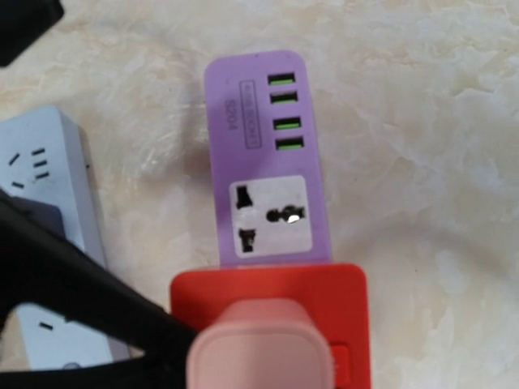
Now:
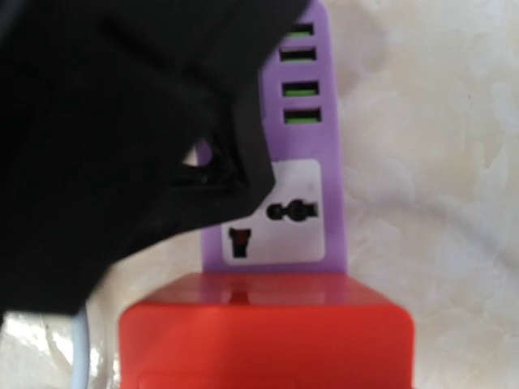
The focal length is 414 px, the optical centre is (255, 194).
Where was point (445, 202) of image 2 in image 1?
[400, 362]
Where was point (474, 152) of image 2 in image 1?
[423, 317]
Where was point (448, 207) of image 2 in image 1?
[402, 366]
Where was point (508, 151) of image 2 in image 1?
[454, 310]
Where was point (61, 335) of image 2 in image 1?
out of view
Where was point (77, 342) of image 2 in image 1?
out of view
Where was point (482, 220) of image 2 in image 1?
[433, 370]
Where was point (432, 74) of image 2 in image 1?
[382, 257]
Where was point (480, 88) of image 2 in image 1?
[426, 260]
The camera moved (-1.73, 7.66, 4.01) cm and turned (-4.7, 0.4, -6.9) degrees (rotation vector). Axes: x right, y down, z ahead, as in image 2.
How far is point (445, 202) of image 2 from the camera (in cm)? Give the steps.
In image 1: (400, 362)
Lens distortion: too large to triangulate
Depth ≈ 16.8 cm
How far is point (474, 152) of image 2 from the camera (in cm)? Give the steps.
In image 1: (423, 317)
Lens distortion: too large to triangulate
Depth ≈ 17.0 cm
